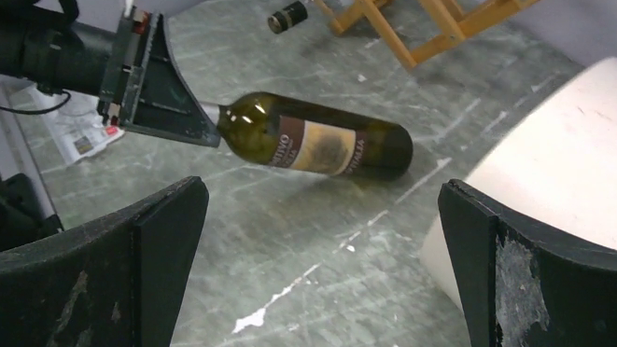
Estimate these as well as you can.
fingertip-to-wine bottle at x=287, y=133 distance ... 0.227 m
